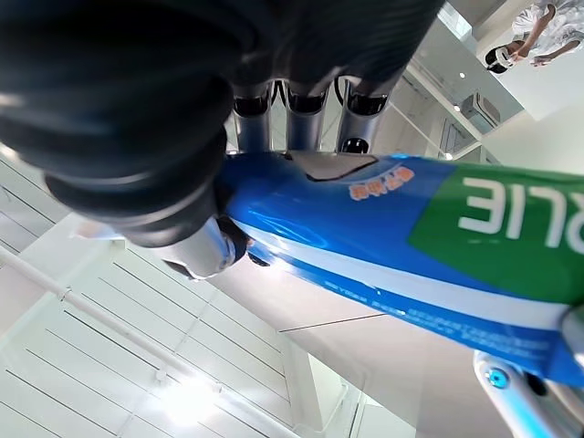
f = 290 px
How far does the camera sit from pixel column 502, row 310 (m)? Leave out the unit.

0.068

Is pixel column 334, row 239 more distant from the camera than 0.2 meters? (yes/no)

no

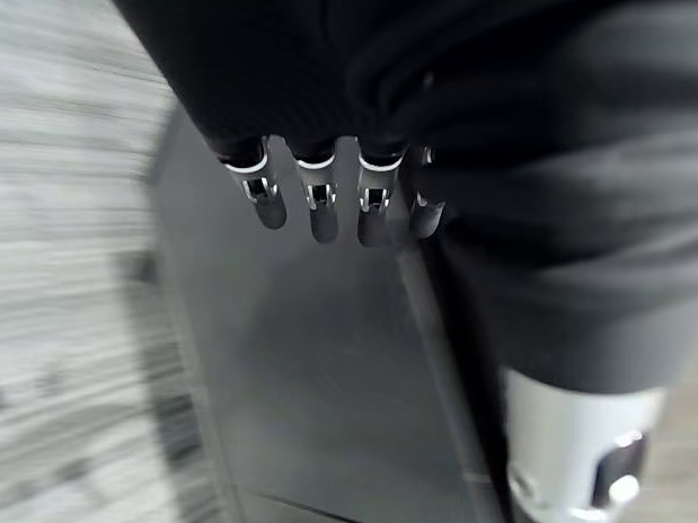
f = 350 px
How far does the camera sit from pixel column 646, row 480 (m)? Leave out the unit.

0.148

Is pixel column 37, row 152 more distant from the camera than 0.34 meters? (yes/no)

yes

